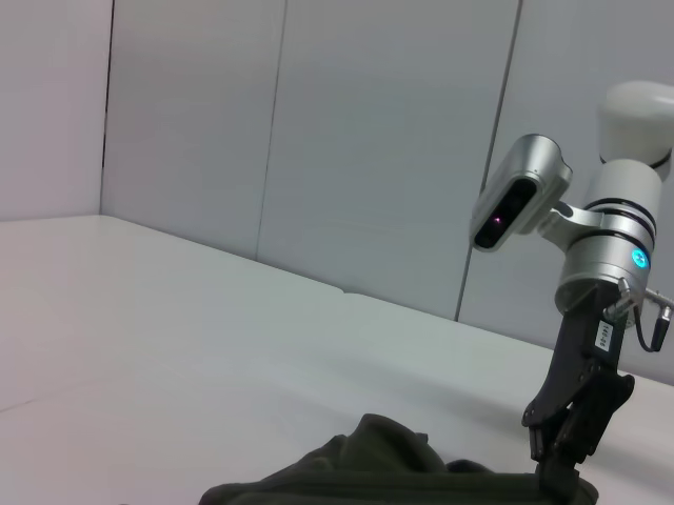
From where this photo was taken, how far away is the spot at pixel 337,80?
1.005 m
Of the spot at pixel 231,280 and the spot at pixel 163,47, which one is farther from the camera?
The spot at pixel 163,47
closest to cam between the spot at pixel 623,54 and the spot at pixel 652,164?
The spot at pixel 652,164
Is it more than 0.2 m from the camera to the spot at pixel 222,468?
Yes
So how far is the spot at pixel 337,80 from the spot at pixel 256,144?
0.187 m
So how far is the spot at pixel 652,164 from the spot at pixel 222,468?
0.449 m
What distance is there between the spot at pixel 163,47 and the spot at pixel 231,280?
0.468 m
